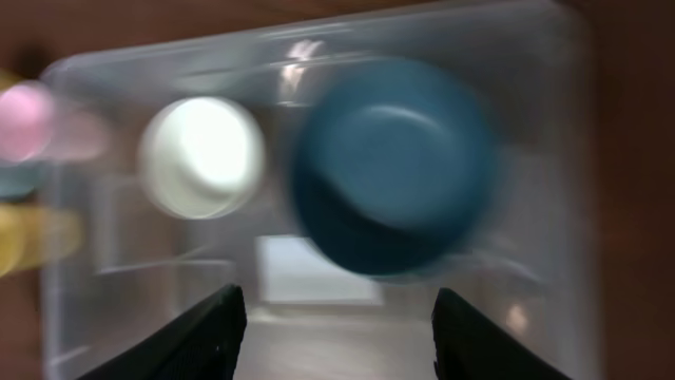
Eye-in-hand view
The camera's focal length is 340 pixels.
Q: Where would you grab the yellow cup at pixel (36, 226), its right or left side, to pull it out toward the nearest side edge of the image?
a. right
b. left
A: b. left
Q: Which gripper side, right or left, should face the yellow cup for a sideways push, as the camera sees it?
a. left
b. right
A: a. left
